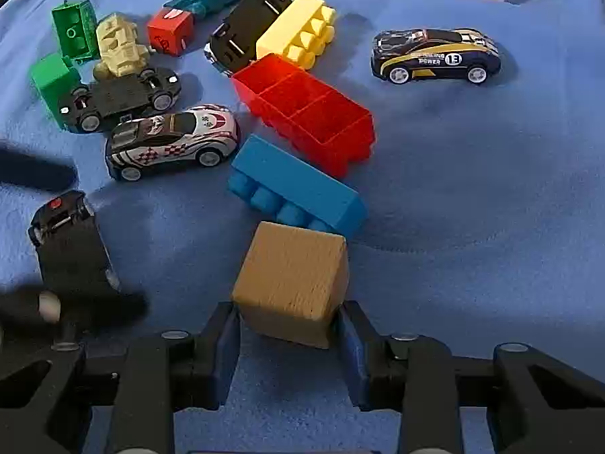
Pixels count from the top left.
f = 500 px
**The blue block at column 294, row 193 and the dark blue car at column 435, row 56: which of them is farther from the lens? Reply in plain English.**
That's the dark blue car.

